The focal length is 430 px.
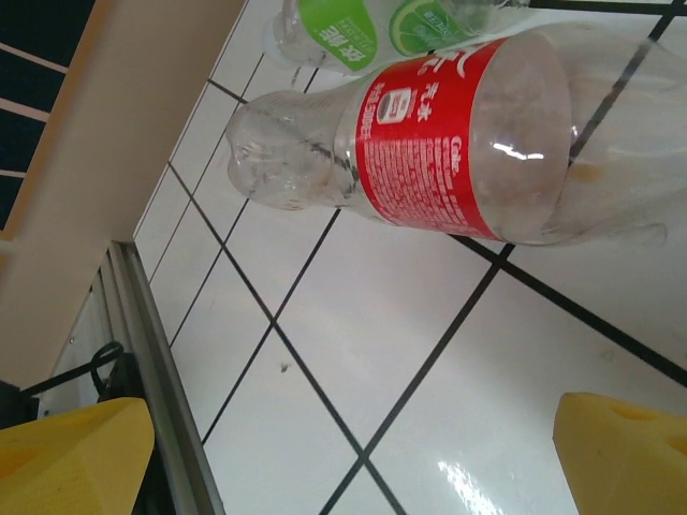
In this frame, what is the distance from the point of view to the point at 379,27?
194mm

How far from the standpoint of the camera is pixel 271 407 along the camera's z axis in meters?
0.233

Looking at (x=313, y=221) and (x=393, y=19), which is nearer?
(x=393, y=19)

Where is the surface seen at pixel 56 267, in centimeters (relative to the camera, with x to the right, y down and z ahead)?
(-36.6, 0.7, 53.6)

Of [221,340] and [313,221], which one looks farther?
[221,340]

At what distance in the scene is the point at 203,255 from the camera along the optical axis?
344 mm

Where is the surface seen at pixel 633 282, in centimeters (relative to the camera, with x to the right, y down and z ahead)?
(8.8, 0.6, 12.7)

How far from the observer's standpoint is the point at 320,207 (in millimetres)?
249

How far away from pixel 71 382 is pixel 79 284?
13.0cm

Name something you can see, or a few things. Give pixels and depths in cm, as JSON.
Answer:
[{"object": "metal rail", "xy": [161, 376], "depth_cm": 34.2}]

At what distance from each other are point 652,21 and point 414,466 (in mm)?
179

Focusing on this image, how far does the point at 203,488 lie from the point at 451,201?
0.239m

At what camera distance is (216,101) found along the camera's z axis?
41.6 centimetres

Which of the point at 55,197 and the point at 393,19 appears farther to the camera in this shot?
the point at 55,197

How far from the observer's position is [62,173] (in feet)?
1.604

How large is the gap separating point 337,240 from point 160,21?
403 mm

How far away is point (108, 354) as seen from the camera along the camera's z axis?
36.9 cm

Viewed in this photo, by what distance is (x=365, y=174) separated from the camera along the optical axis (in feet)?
0.437
